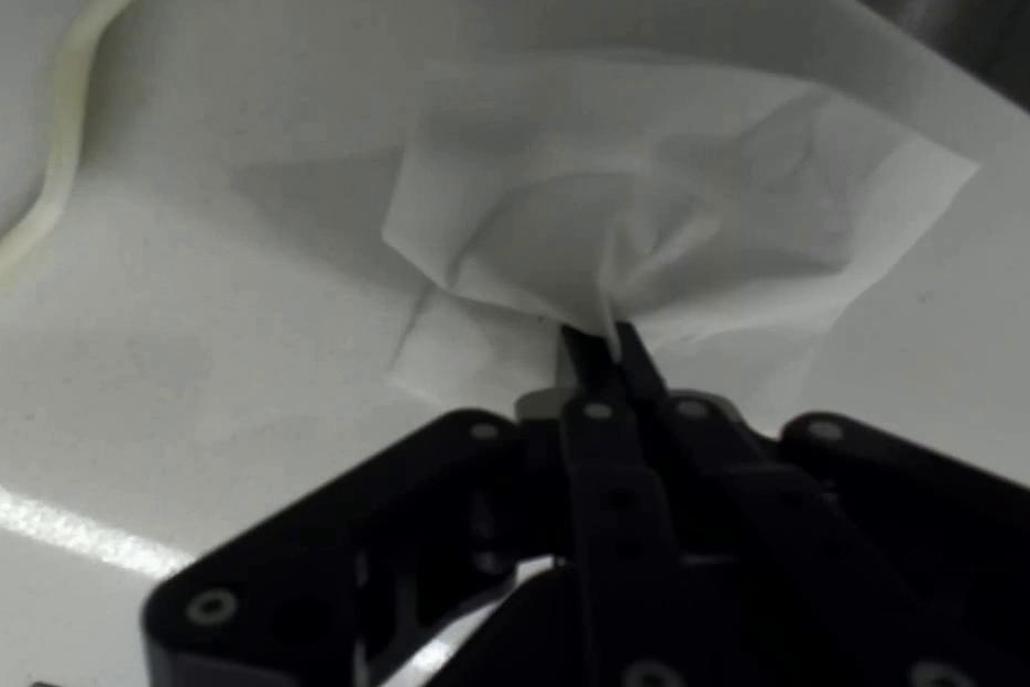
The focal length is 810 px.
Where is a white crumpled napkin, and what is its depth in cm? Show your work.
Pixel: (672, 159)
Edges: (384, 228), (909, 246)
Size in the image = √((909 − 384)² + (246 − 228)²) = 525 px
Real size ≈ 11.1 cm
Depth = focal length × real size / size in the image = 810 × 11.1 / 525 = 17.1 cm
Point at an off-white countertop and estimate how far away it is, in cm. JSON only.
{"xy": [265, 335], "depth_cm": 16.4}
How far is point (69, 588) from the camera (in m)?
0.17
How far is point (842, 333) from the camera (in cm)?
18.8
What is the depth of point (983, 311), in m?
0.19
